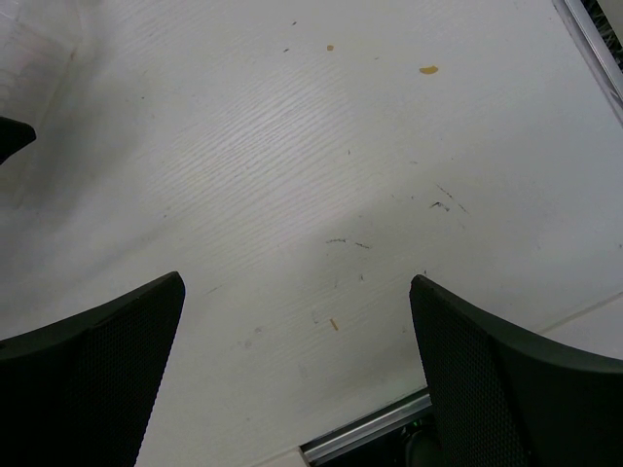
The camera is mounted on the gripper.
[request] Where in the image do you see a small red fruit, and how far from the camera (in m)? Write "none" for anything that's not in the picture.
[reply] none
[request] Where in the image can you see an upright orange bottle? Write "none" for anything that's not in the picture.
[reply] none
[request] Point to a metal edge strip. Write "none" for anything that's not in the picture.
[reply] column 370, row 433
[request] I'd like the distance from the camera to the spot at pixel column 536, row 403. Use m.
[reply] 0.065 meters
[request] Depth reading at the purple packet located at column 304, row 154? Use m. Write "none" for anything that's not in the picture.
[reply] none
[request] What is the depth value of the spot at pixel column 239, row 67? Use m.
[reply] 0.315 meters
